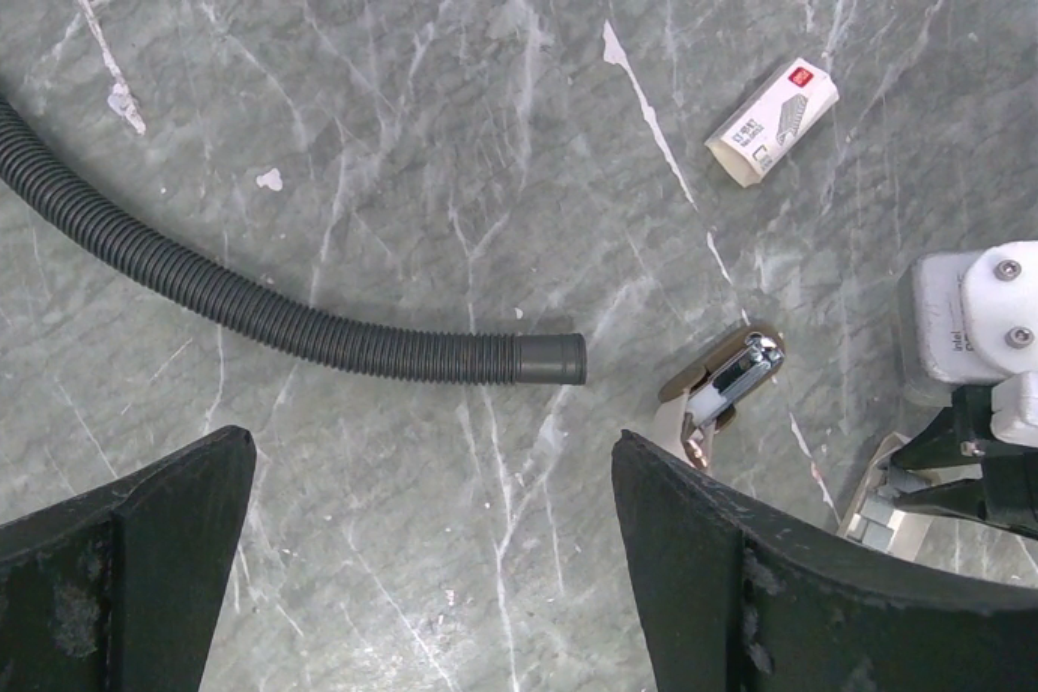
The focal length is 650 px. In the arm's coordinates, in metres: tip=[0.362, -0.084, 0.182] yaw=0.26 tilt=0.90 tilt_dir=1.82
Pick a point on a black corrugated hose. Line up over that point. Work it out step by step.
Black corrugated hose: pixel (344, 344)
Spot straight below the gripper: (438, 403)
Gap right in the picture ≈ -0.043 m
Gap up in the picture ≈ 0.027 m
Picture right, in the arm's axes = (cos(yaw), sin(yaw)) = (cos(0.26), sin(0.26)) = (0.966, 0.257)
Picture up, in the arm's axes = (-sin(yaw), cos(yaw)) = (-0.257, 0.966)
Move = gap right · picture right + gap up · picture up = -0.043 · (0.966, 0.257) + 0.027 · (-0.257, 0.966) = (-0.048, 0.015) m
New position = tip + move = (0.362, -0.084) + (-0.048, 0.015) = (0.314, -0.069) m
Distance to move = √((-0.048)² + 0.015²) = 0.050 m
Already lined up (within 0.02 m)? 0.050 ≥ 0.02, so no
